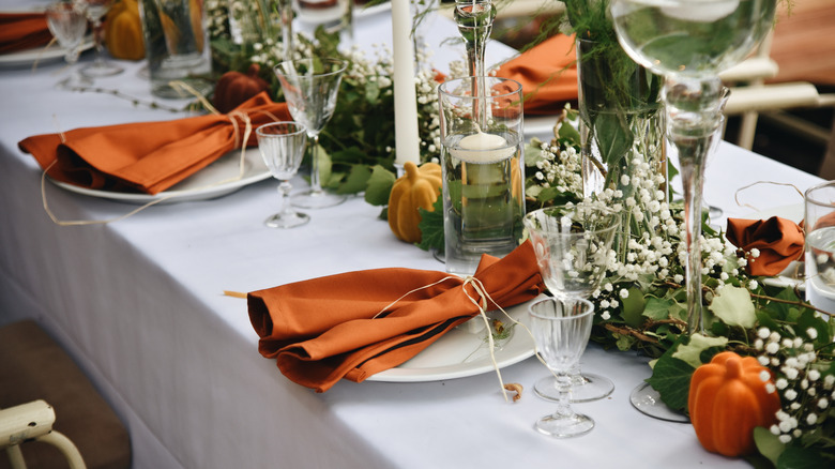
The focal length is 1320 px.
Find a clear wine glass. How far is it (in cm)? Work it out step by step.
Pixel: (573, 274)
Edges: (571, 206), (577, 401)
Apparent size = sqrt((577 - 571)^2 + (401 - 206)^2) = 195 px
True size ≈ 16.5 cm
Depth = focal length * true size / apparent size = 1320 * 16.5 / 195 = 111.7 cm
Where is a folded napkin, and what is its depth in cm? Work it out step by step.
Pixel: (359, 323)
Edges: (258, 345), (541, 276)
Apparent size = sqrt((541 - 258)^2 + (345 - 276)^2) = 291 px
True size ≈ 26.4 cm
Depth = focal length * true size / apparent size = 1320 * 26.4 / 291 = 119.8 cm
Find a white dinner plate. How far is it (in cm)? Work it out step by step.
Pixel: (196, 182)
Edges: (59, 186), (269, 169)
Apparent size = sqrt((269 - 59)^2 + (186 - 169)^2) = 211 px
True size ≈ 25.7 cm
Depth = focal length * true size / apparent size = 1320 * 25.7 / 211 = 160.8 cm
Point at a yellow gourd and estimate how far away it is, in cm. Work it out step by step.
Pixel: (730, 404)
Edges: (727, 455), (732, 352)
Apparent size = sqrt((732 - 727)^2 + (455 - 352)^2) = 103 px
True size ≈ 8.1 cm
Depth = focal length * true size / apparent size = 1320 * 8.1 / 103 = 103.8 cm
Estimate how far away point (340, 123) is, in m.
1.70
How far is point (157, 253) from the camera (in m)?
1.46
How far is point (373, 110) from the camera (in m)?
1.70
